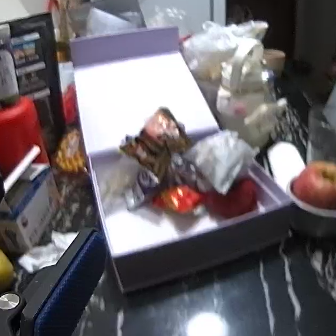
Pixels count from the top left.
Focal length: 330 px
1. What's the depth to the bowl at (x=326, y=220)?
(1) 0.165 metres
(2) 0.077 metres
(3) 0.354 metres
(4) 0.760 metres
3
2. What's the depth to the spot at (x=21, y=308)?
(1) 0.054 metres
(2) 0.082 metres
2
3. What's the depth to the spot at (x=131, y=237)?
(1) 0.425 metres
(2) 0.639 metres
1
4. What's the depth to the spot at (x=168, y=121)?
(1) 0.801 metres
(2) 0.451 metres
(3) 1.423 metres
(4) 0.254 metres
2
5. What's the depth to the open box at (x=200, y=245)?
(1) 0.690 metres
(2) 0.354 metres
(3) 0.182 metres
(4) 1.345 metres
2
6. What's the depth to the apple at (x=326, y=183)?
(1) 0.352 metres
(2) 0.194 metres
1
